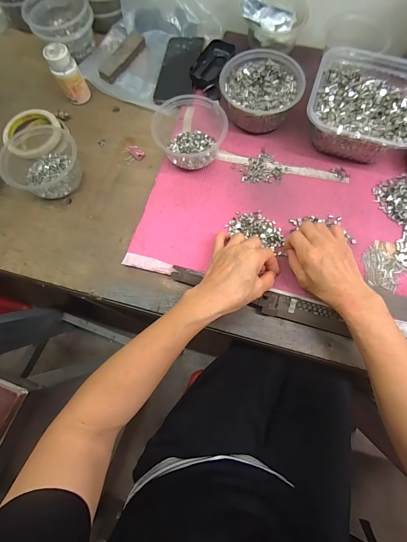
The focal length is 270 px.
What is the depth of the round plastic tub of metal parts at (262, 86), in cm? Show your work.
Edge pixels: (219, 86), (305, 86)
Real span ≈ 14.8 cm
Apparent span = 305 − 219 = 86 px
Distance from the camera = focal length × real span / apparent span = 270 × 14.8 / 86 = 46.5 cm
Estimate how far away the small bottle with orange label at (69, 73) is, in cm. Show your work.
Edge pixels: (49, 43), (85, 103)
Real span ≈ 12.4 cm
Apparent span = √((85 − 49)² + (103 − 43)²) = 70 px
Distance from the camera = focal length × real span / apparent span = 270 × 12.4 / 70 = 47.8 cm
